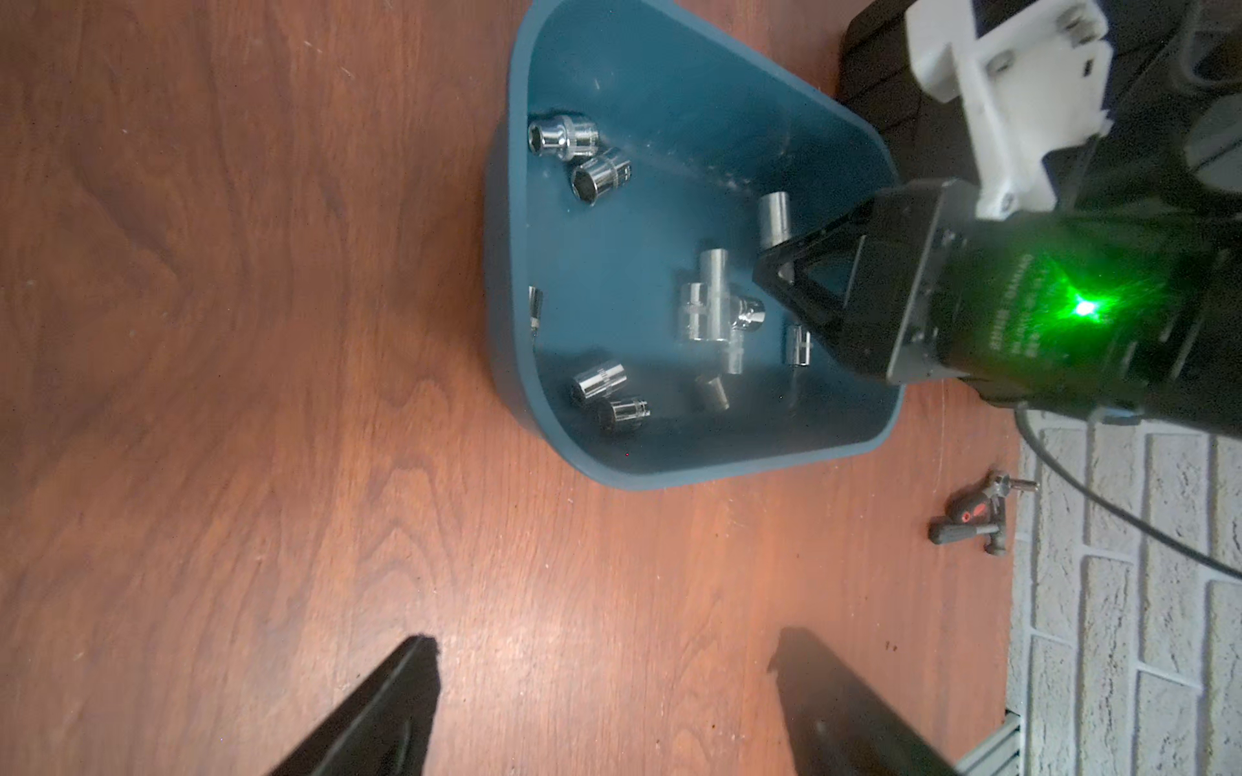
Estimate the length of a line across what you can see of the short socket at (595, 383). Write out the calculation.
Real span: about 2.8 cm
Edge pixels: (571, 393), (624, 372)
Span in the image = sqrt((624 - 571)^2 + (393 - 372)^2) = 57 px
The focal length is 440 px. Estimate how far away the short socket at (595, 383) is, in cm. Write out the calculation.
Distance from the camera = focal length * real span / span in the image = 440 * 2.8 / 57 = 21.6 cm
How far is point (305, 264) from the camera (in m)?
0.155
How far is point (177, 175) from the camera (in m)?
0.137
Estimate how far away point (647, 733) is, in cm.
24.3
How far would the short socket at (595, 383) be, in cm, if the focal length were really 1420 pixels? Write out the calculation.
Distance from the camera = focal length * real span / span in the image = 1420 * 2.8 / 57 = 69.8 cm
